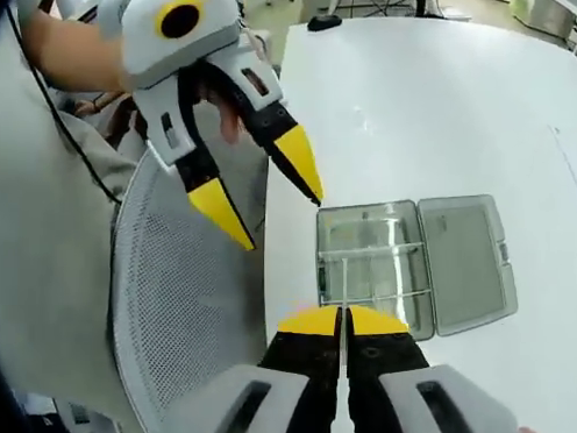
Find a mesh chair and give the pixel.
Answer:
(189, 286)

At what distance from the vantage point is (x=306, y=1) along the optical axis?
2161 millimetres

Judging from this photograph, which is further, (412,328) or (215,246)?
(215,246)

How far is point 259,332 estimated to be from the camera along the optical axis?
1.045 feet

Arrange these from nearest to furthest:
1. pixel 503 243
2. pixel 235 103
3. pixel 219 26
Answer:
pixel 219 26 < pixel 235 103 < pixel 503 243

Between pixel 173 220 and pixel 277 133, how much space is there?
0.202 m

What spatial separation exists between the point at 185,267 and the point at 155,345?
10.7 centimetres

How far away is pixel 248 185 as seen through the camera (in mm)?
376

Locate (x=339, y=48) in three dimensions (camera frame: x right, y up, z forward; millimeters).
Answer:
(105, 401, 478)

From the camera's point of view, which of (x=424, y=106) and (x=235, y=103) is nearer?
(x=235, y=103)

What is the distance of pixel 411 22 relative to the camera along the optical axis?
0.477 metres

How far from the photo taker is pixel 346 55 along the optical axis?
460 mm

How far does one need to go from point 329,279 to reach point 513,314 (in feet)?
0.844

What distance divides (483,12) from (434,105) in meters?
3.488

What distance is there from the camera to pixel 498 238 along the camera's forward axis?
0.225 metres

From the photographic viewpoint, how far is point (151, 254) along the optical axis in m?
0.253

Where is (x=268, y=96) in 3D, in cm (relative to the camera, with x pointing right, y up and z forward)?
(-1.5, 7.5, 14.1)

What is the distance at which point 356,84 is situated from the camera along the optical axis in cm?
41.2
